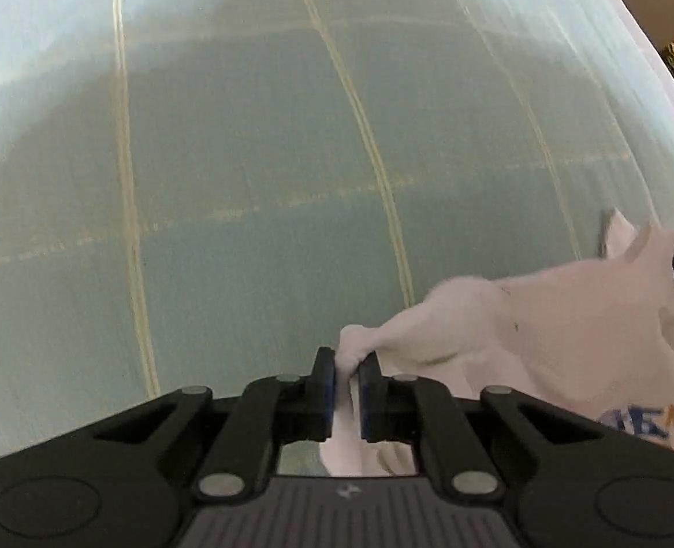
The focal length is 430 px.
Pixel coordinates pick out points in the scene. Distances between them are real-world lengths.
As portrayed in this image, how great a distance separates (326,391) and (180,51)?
0.243 m

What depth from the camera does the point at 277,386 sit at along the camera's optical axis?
9.8 cm

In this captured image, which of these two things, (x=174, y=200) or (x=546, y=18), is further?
(x=546, y=18)

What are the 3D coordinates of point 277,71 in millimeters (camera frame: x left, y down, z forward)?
(39, -129, 253)

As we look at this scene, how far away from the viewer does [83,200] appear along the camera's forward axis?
0.203m

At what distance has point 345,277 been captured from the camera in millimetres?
230

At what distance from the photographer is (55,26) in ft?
0.732

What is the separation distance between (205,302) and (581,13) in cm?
52.5

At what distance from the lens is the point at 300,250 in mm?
227

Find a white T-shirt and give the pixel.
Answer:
(554, 329)

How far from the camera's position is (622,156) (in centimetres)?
33.1

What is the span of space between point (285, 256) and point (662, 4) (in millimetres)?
1769

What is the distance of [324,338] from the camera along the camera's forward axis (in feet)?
0.718

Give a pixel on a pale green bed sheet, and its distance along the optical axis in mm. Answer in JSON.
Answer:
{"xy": [237, 155], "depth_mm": 232}

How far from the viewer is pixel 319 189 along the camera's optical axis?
0.784 ft

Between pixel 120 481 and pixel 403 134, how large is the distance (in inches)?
9.89

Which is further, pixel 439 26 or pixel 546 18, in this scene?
pixel 546 18

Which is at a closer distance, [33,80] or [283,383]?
[283,383]

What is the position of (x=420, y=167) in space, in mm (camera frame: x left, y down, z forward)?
(-52, -67, 261)
